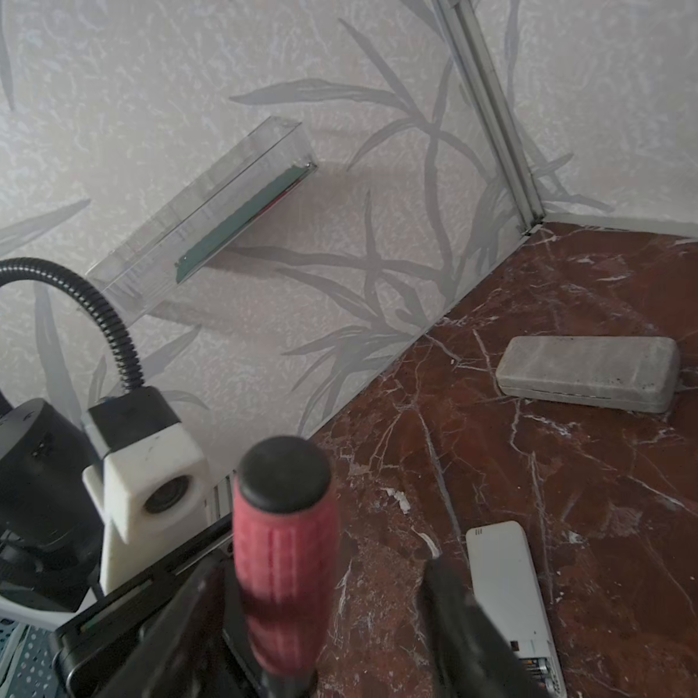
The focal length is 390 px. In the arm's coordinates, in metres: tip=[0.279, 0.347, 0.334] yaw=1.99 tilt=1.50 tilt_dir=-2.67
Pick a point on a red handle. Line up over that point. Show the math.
Red handle: at (286, 545)
Spot straight below the gripper: (312, 576)
Error right in the picture ≈ 0.010 m (measured parallel to the ground, though from here the point appears left of the landing spot)
Error up in the picture ≈ -0.008 m (measured parallel to the ground, though from here the point appears above the landing spot)
Picture right, in the arm's axes = (cos(yaw), sin(yaw)) = (cos(1.99), sin(1.99)) = (-0.407, 0.913)
Picture up, in the arm's axes = (-sin(yaw), cos(yaw)) = (-0.913, -0.407)
Move = error right × picture right + error up × picture up = 0.010 × (-0.407, 0.913) + (-0.008) × (-0.913, -0.407) = (0.003, 0.012) m
New position = tip + move = (0.279, 0.347) + (0.003, 0.012) = (0.282, 0.359) m
Distance to move = √(0.003² + 0.012²) = 0.012 m
Already lined up (within 0.02 m)? 0.012 < 0.02, so yes
